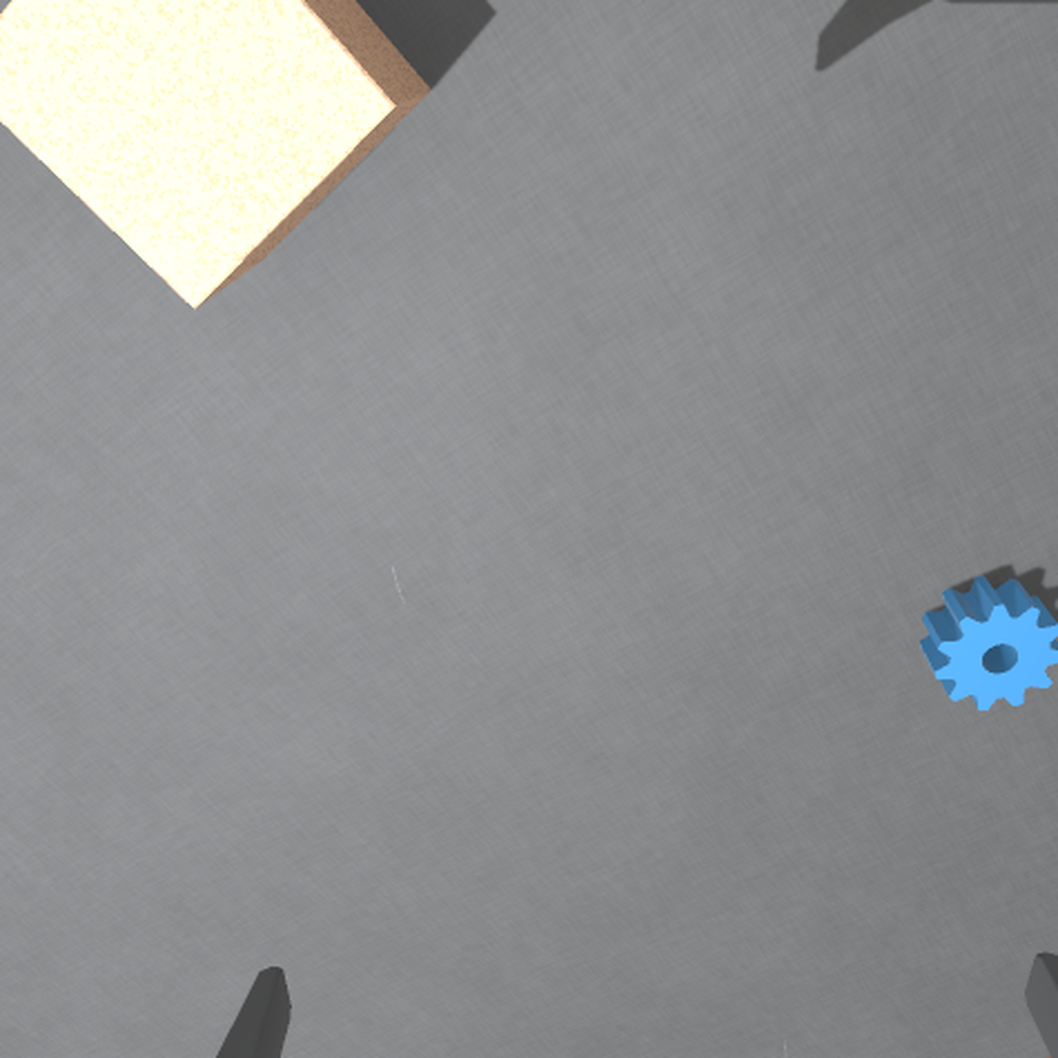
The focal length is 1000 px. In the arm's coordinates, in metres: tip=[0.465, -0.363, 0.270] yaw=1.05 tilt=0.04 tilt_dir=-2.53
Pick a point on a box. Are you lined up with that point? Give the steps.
Box: at (194, 112)
Spot straight below the gripper: (619, 335)
Offset right in the picture ≈ -0.114 m
Offset up in the picture ≈ 0.080 m
Picture right, in the arm's axes = (cos(yaw), sin(yaw)) = (cos(1.05), sin(1.05)) = (0.498, 0.867)
Picture up, in the arm's axes = (-sin(yaw), cos(yaw)) = (-0.867, 0.498)
Move = offset right × picture right + offset up × picture up = -0.114 × (0.498, 0.867) + 0.080 × (-0.867, 0.498) = (-0.126, -0.059) m
New position = tip + move = (0.465, -0.363) + (-0.126, -0.059) = (0.339, -0.422) m
Distance to move = √((-0.126)² + (-0.059)²) = 0.139 m
Lined up (within 0.02 m)? 0.139 ≥ 0.02, so no
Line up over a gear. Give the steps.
Gear: at (985, 627)
Spot straight below the gripper: (619, 335)
Offset right in the picture ≈ 0.139 m
Offset up in the picture ≈ -0.107 m
Picture right, in the arm's axes = (cos(yaw), sin(yaw)) = (cos(1.05), sin(1.05)) = (0.498, 0.867)
Picture up, in the arm's axes = (-sin(yaw), cos(yaw)) = (-0.867, 0.498)
Move = offset right × picture right + offset up × picture up = 0.139 × (0.498, 0.867) + (-0.107) × (-0.867, 0.498) = (0.162, 0.067) m
New position = tip + move = (0.465, -0.363) + (0.162, 0.067) = (0.627, -0.296) m
Distance to move = √(0.162² + 0.067²) = 0.175 m
Lined up to begin with (within 0.02 m)? 0.175 ≥ 0.02, so no
